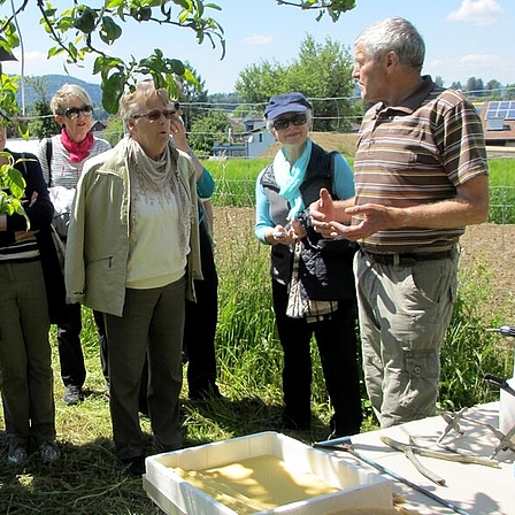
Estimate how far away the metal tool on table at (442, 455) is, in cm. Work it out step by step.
Edge pixels: (380, 435), (499, 468)
True span ≈ 29.8 cm
Apparent span = sqrt((499 - 380)^2 + (468 - 435)^2) = 123 px
Focal length ≈ 720 px
Distance from the camera = focal length * true span / apparent span = 720 * 29.8 / 123 = 174.4 cm
